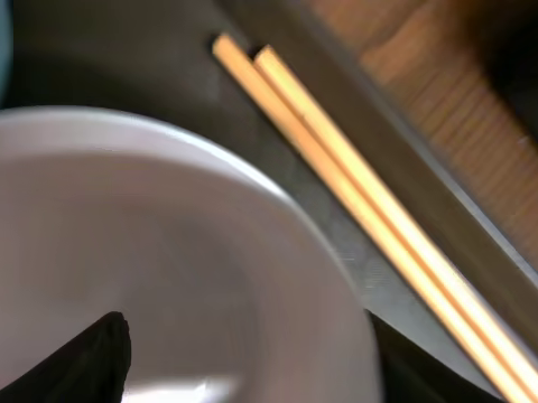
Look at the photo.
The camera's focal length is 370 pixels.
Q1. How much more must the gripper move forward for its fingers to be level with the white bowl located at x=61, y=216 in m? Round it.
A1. That'd be 0.02 m.

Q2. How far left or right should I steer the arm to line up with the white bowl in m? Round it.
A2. Should be 0.05 m to the left.

